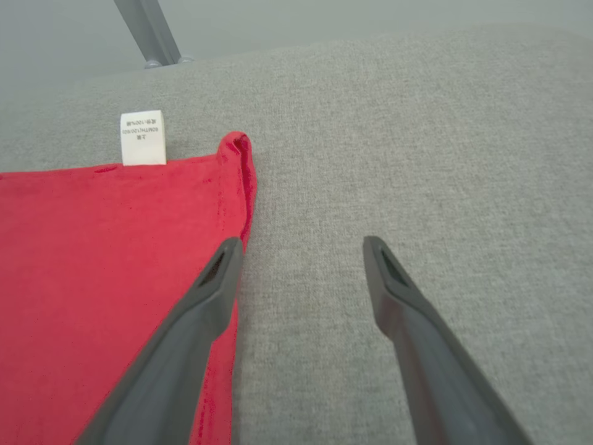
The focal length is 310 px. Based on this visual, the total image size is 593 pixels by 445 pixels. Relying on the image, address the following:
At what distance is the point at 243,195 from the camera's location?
0.531 ft

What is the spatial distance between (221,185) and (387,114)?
120 mm

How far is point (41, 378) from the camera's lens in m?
0.126

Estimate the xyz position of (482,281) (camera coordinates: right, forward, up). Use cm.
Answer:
(8.1, 13.5, -2.6)

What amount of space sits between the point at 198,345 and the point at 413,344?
0.050m

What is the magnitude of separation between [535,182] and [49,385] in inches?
9.95

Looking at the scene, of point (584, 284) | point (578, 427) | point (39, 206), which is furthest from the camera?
point (39, 206)

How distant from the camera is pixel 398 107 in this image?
0.207 m

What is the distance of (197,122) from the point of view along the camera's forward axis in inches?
8.63

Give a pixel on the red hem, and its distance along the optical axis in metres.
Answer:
[248,179], 0.170 metres

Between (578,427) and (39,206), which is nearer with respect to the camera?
(578,427)

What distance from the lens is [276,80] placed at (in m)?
0.246

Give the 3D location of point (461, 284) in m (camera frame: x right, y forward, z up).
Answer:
(0.072, 0.135, -0.027)

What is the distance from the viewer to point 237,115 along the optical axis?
219mm

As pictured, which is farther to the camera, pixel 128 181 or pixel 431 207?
pixel 128 181

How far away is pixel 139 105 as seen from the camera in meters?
0.245

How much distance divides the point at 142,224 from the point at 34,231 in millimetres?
67

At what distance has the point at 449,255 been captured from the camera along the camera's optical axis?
143mm
